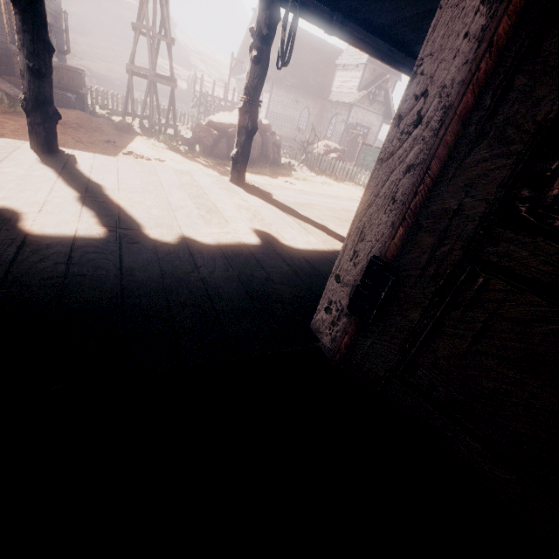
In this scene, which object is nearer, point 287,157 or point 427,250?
point 427,250

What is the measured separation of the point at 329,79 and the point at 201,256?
3269cm

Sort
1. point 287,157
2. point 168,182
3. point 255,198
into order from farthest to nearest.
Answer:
1. point 287,157
2. point 255,198
3. point 168,182

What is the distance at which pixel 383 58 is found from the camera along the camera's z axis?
190 inches

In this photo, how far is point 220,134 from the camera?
11297 mm

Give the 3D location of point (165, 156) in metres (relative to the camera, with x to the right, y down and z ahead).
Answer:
(-3.91, -4.21, 9.59)

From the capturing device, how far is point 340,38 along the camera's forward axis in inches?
176

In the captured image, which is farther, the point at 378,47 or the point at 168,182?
the point at 378,47

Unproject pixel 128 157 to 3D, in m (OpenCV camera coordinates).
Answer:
(-4.39, -3.55, 8.14)

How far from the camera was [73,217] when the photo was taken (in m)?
2.14

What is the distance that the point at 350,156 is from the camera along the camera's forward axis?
2652cm

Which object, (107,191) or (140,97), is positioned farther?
(140,97)

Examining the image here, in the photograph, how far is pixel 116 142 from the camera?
9.52 metres

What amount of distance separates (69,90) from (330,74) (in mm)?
25015

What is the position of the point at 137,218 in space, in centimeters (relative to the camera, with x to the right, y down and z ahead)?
(-124, -53, 245)

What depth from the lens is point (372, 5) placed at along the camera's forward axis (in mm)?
3977

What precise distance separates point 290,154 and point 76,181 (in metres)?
17.9

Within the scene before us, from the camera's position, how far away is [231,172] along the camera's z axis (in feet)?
14.7

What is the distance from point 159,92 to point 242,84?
9507 mm

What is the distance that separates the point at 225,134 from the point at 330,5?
7989mm

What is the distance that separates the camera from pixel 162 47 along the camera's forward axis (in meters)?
47.9

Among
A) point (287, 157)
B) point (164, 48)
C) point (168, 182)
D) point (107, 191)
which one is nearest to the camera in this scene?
point (107, 191)

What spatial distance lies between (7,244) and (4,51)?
14925 mm
